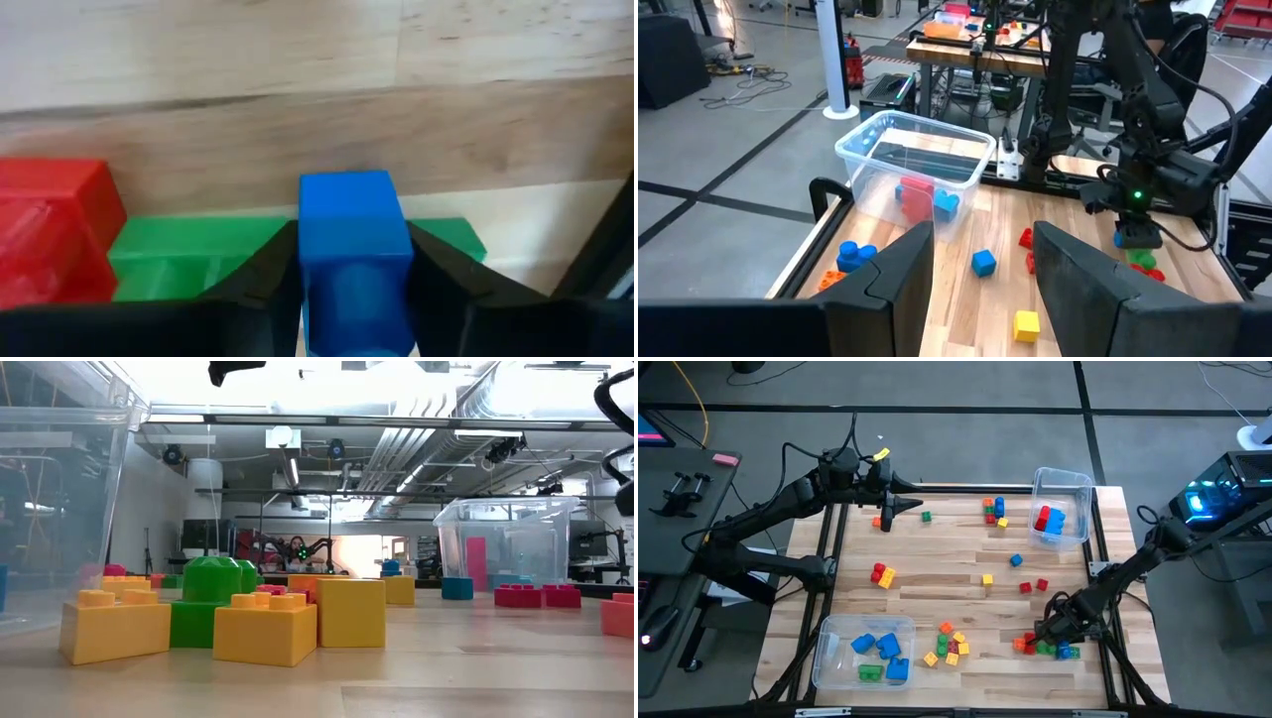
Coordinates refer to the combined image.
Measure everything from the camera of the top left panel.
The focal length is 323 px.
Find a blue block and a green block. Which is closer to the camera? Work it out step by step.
Blue block: at (354, 248), depth ≈ 8.2 cm
Green block: at (199, 260), depth ≈ 10.7 cm
Comparison: 8.2 < 10.7
Closer to the camera: blue block
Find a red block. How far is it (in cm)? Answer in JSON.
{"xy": [54, 233], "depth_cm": 8.9}
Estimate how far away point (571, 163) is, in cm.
12.4
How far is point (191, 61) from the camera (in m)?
0.090
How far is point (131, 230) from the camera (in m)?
0.114
